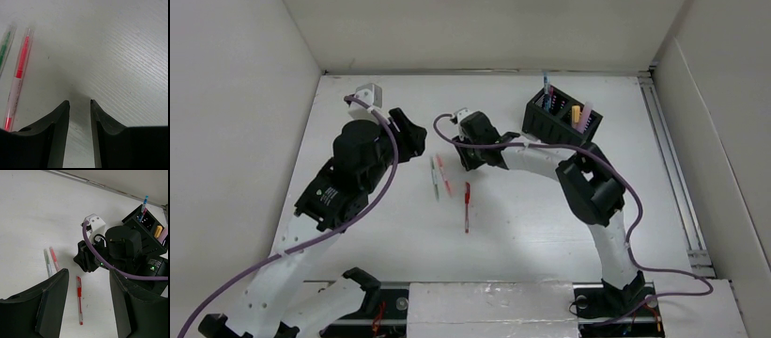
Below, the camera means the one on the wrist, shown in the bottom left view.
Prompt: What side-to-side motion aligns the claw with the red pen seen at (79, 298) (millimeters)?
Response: Left 41 mm.

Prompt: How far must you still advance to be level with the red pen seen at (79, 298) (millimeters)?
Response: 90 mm.

